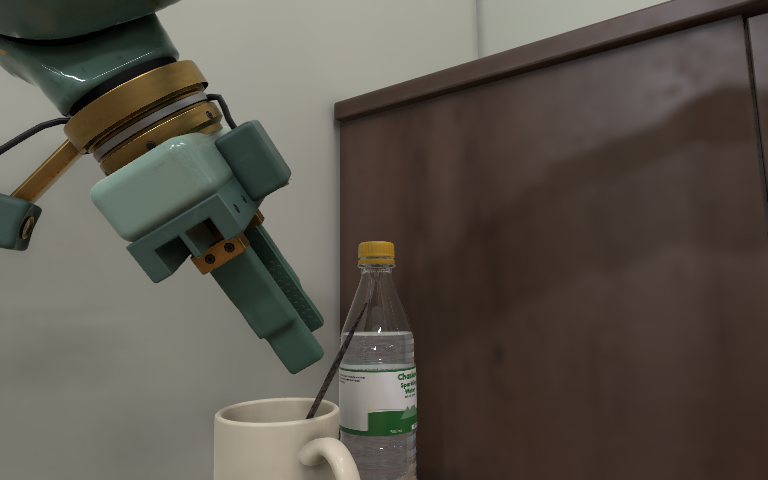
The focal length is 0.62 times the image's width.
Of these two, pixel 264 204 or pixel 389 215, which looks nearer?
pixel 264 204

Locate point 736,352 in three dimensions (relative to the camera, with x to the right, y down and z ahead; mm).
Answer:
(252, 80, 346)

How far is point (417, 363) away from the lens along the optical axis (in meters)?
0.487

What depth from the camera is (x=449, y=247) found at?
18.90 inches

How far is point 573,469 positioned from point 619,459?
0.038 metres

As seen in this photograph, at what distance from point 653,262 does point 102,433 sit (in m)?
0.423

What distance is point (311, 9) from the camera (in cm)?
55.4

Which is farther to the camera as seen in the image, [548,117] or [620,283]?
[548,117]

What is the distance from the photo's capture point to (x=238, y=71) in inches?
17.94

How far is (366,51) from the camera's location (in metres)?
0.643

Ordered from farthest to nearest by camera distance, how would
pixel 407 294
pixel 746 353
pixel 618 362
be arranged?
pixel 407 294 > pixel 618 362 > pixel 746 353

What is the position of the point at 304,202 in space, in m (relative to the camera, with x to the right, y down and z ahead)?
(-0.085, -0.040, 0.517)

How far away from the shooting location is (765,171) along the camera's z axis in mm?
349

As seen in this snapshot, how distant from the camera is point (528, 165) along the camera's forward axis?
0.444 meters

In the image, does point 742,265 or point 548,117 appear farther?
point 548,117

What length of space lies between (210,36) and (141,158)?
0.931ft

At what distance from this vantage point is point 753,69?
35.9 centimetres

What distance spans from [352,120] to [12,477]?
17.19 inches

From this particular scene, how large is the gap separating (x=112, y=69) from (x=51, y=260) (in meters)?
0.163

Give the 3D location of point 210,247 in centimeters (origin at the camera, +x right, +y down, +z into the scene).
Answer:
(-8.3, 0.4, 23.2)

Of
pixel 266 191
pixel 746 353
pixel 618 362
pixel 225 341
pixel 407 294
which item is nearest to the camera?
pixel 266 191

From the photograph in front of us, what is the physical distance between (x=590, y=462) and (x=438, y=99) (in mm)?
363

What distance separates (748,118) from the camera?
35.6 cm
